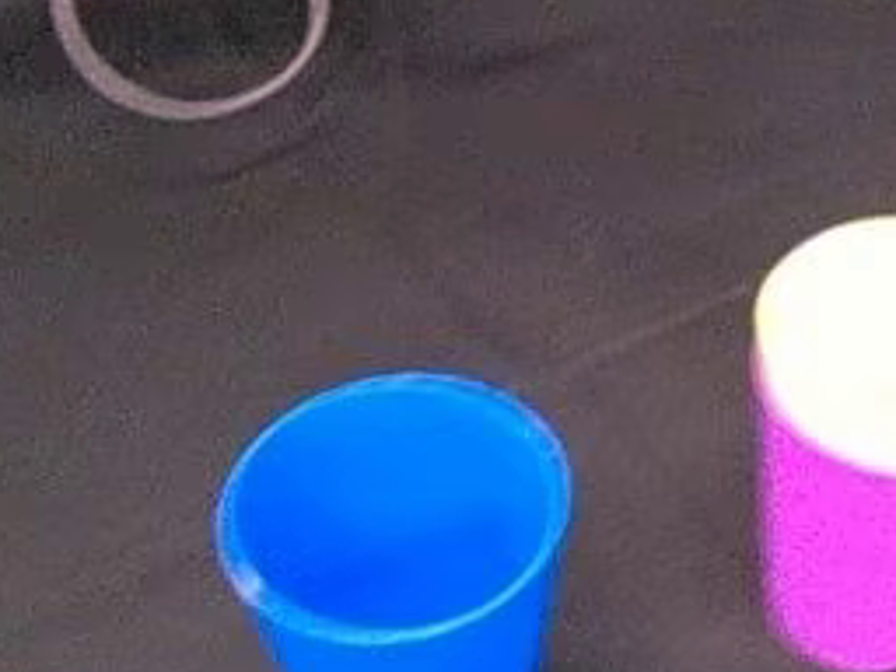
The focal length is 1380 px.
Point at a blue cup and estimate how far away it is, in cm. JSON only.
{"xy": [390, 526], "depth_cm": 29.9}
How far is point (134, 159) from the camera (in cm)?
47.4
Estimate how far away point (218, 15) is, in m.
0.543
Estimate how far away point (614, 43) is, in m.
0.536
